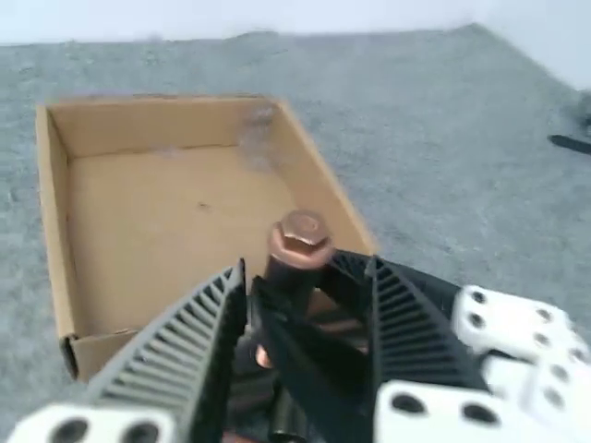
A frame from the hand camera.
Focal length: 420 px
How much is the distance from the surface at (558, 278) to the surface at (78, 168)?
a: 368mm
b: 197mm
a: 368mm
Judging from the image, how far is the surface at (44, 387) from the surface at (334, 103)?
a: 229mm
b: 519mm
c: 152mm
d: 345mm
d: 345mm
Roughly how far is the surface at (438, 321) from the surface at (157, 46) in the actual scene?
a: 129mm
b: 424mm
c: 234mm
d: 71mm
b: 424mm
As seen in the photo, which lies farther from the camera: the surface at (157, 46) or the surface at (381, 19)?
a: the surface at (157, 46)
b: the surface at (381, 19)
b: the surface at (381, 19)
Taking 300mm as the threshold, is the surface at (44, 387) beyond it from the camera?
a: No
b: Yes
a: No
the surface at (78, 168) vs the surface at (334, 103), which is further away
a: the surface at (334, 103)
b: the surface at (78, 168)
a: the surface at (334, 103)
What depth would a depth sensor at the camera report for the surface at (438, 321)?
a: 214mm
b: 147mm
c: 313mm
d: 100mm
d: 100mm
